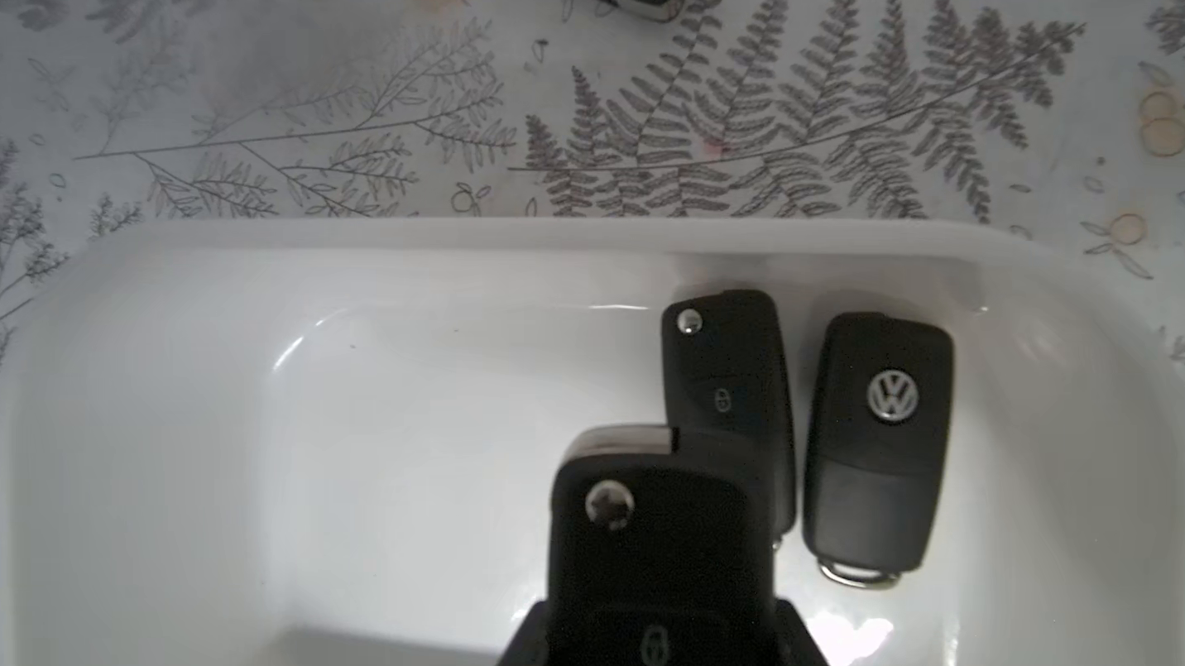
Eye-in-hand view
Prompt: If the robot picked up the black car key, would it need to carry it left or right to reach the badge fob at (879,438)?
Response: right

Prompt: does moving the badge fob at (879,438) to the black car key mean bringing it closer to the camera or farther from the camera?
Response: closer

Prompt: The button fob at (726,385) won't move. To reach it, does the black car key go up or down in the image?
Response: up

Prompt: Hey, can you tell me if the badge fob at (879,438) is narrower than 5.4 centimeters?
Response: yes

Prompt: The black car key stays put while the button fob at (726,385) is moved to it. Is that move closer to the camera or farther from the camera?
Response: closer

